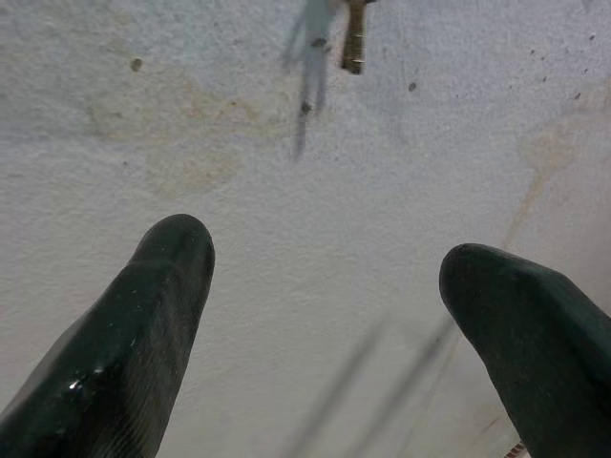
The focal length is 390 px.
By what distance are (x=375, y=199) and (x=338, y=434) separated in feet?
0.924

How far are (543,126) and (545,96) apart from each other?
0.071ft

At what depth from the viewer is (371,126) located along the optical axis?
18.6 cm

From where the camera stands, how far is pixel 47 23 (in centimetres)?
11.8

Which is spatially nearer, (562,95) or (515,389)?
(515,389)

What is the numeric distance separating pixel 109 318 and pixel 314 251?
0.539ft

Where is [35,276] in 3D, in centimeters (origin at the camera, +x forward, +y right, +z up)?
(16.6, -11.6, -2.0)

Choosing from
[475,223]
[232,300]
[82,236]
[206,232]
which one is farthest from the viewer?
[475,223]

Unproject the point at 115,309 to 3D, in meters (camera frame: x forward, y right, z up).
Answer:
(0.063, -0.031, -0.013)

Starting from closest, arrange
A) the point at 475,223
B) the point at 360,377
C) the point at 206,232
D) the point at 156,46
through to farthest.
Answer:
the point at 206,232 < the point at 156,46 < the point at 475,223 < the point at 360,377

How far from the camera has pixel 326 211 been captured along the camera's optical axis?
0.678ft

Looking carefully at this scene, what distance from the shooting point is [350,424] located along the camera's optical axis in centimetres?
38.6

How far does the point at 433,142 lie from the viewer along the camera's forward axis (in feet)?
0.678

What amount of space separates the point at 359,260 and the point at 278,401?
5.65 inches

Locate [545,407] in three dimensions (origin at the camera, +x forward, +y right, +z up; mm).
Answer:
(67, 42, -31)

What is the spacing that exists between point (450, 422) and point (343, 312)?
340 mm

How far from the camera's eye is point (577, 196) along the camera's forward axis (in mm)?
297

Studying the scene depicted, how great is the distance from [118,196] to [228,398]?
0.180 metres

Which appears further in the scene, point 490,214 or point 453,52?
point 490,214

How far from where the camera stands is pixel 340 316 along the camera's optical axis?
0.270 metres

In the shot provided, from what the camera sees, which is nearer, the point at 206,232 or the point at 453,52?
the point at 206,232

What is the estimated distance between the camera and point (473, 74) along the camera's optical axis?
0.190m

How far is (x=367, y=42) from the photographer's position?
16.0 centimetres
